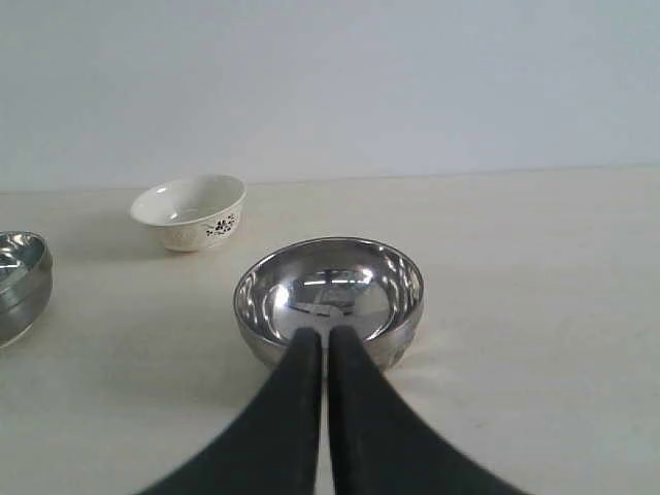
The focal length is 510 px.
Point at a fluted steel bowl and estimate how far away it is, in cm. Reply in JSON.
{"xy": [322, 284], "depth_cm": 41.2}
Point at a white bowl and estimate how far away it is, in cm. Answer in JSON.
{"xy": [193, 222], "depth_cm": 51.5}
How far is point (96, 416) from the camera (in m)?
0.371
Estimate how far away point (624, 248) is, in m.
0.501
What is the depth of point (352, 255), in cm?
41.4
